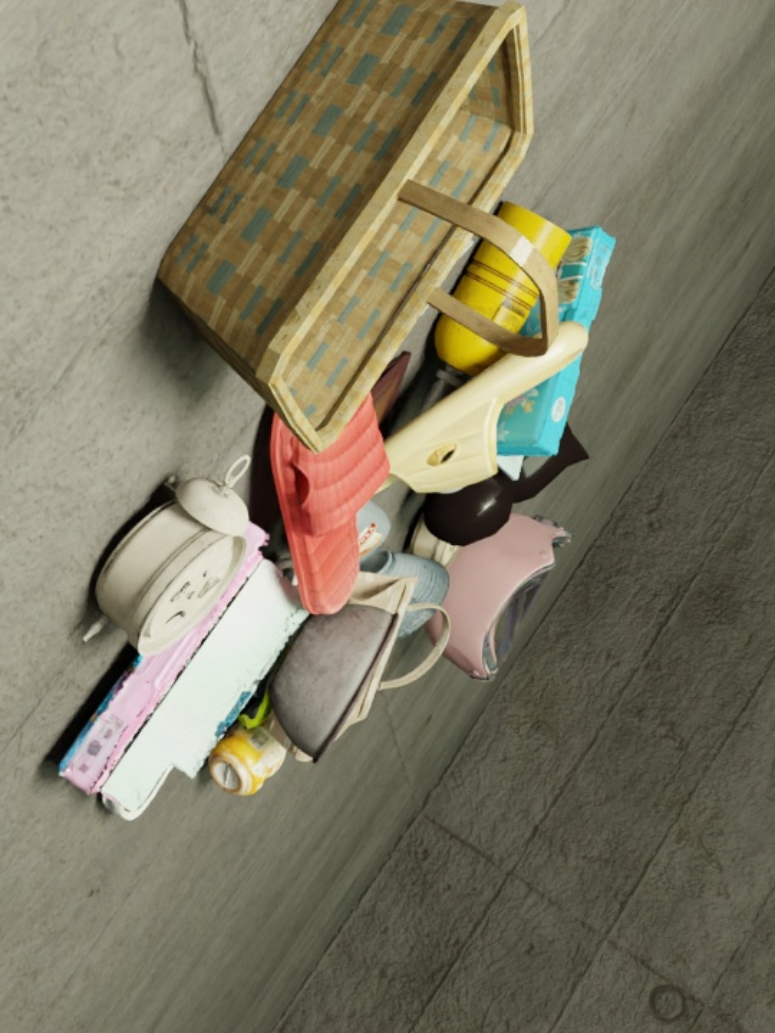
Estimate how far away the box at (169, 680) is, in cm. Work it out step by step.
Edges: (265, 533), (79, 789)
Physical size ~ 24.4 cm
Size in the image = sqrt((265 - 79)**2 + (789 - 533)**2) = 316 px
Focal length ~ 1320 px
Depth = focal length * physical size / size in the image = 1320 * 24.4 / 316 = 101.9 cm
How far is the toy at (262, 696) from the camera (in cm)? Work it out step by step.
Edges: (288, 644), (239, 726)
Physical size ~ 9.3 cm
Size in the image = sqrt((288 - 239)**2 + (726 - 644)**2) = 96 px
Depth = focal length * physical size / size in the image = 1320 * 9.3 / 96 = 127.9 cm
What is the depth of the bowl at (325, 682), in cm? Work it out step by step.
Edges: (383, 609), (289, 742)
Physical size ~ 13.8 cm
Size in the image = sqrt((383 - 289)**2 + (742 - 609)**2) = 163 px
Depth = focal length * physical size / size in the image = 1320 * 13.8 / 163 = 111.8 cm
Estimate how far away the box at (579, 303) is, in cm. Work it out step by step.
Edges: (584, 228), (517, 478)
Physical size ~ 25.6 cm
Size in the image = sqrt((584 - 517)**2 + (478 - 228)**2) = 259 px
Depth = focal length * physical size / size in the image = 1320 * 25.6 / 259 = 130.5 cm
